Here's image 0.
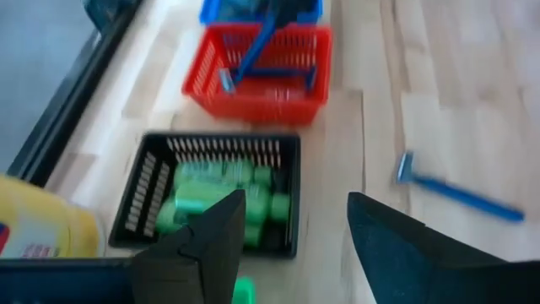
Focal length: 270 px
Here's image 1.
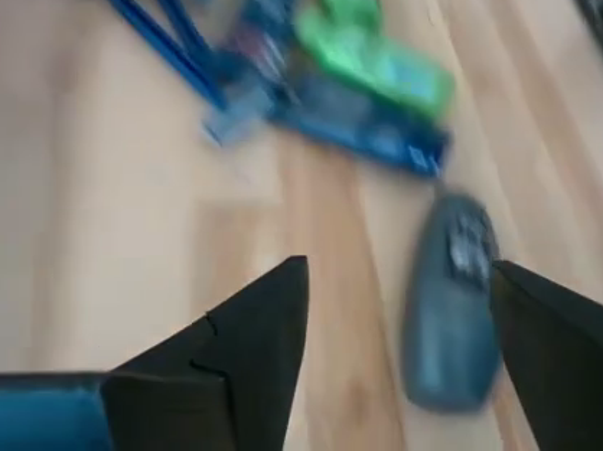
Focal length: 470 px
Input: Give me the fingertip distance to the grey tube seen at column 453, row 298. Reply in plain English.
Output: Distance from the fingertips to the grey tube seen at column 453, row 298: 10.4 cm.
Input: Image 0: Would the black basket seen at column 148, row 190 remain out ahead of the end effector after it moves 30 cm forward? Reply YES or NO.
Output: NO
